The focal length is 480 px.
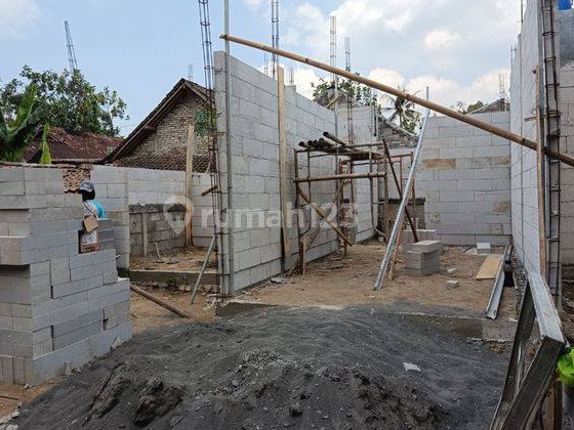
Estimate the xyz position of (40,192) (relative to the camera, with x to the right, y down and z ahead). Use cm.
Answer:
(-219, -20, 415)

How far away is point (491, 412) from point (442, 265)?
5.78m

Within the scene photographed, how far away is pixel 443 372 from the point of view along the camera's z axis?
14.1 feet

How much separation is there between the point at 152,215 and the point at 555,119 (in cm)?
790

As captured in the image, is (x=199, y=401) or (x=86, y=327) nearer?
(x=199, y=401)

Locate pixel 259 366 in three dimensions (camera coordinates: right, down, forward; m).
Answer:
(-0.21, 1.16, 3.66)

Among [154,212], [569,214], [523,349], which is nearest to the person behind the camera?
[523,349]

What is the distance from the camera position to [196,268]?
8895mm

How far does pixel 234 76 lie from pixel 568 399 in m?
5.74

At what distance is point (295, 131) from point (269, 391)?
645 centimetres

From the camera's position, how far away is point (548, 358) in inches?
82.2

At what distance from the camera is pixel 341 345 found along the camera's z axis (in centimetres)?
437

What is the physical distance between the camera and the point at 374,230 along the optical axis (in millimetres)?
15367

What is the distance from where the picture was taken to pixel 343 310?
5.68m

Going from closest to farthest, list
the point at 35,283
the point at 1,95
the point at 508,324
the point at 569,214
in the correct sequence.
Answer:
the point at 35,283
the point at 508,324
the point at 569,214
the point at 1,95

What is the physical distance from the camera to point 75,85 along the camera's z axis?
2106 cm

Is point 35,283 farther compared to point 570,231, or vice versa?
point 570,231

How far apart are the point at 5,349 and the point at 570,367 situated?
171 inches

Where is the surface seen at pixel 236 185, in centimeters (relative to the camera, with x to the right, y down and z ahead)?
(-73, -42, 686)

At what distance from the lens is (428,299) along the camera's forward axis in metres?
6.48

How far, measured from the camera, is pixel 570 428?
333cm

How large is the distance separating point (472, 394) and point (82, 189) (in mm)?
4738

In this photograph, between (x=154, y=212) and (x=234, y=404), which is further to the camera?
(x=154, y=212)
